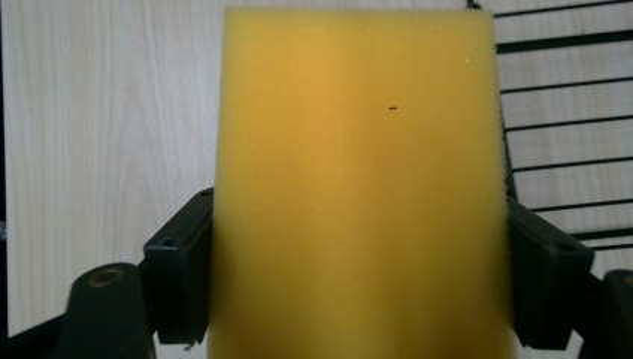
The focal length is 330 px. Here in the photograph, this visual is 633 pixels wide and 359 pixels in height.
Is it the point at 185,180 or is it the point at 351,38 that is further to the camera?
the point at 185,180

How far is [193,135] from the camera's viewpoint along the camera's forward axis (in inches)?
6.83

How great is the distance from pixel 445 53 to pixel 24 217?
0.698 ft

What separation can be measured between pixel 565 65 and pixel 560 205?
77 mm

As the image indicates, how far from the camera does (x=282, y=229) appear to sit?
0.229 feet

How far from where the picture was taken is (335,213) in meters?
0.071

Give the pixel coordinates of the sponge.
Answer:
(359, 186)

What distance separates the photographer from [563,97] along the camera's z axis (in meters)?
0.173

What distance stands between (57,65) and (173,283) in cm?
18.1

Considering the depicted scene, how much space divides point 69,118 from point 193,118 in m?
0.068

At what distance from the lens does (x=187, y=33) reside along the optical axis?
18.0 cm

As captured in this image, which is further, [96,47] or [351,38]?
[96,47]

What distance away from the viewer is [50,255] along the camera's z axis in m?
0.168

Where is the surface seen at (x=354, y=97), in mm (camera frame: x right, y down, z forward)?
(8, -16, 64)

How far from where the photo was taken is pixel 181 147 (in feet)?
0.567

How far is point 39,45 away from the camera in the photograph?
17.9 centimetres

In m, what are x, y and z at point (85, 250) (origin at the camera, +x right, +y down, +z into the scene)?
(-0.120, 0.037, 0.168)
